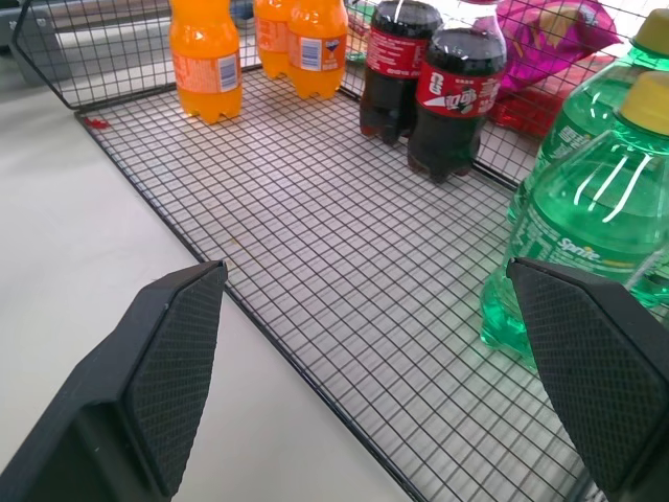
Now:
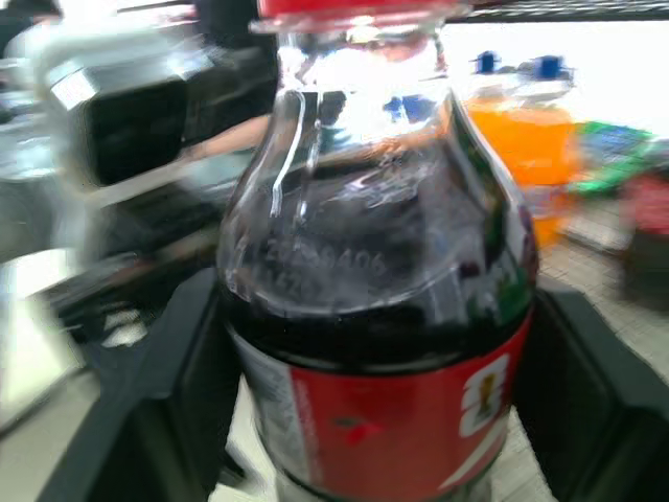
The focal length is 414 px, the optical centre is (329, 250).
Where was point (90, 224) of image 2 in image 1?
out of view
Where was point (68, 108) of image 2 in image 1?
out of view
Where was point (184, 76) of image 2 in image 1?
out of view
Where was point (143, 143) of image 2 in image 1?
out of view
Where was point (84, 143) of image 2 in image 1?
out of view
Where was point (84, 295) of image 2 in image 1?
out of view
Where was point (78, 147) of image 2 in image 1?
out of view
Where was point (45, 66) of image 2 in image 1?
out of view
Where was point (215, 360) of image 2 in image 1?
on the gripper
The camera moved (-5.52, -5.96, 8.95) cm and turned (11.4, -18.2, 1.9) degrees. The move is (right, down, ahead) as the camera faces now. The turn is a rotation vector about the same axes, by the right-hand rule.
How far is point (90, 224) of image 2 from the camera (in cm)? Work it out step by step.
Same point in image 1: out of view, so can't triangulate
Depth: about 13.5 cm
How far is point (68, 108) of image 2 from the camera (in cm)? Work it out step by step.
Same point in image 1: out of view, so can't triangulate
Depth: about 10.8 cm
